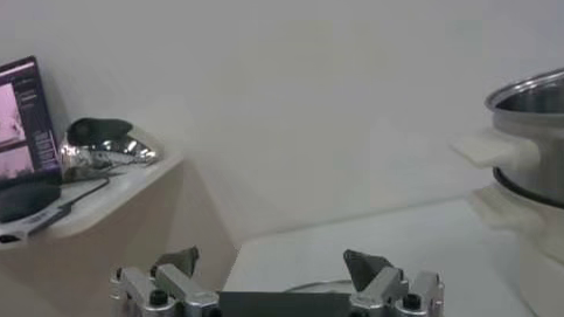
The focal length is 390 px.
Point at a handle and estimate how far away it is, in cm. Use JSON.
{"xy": [489, 149], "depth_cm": 32.5}
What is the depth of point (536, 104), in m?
0.430
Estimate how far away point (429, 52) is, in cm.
67.1
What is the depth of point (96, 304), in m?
0.915
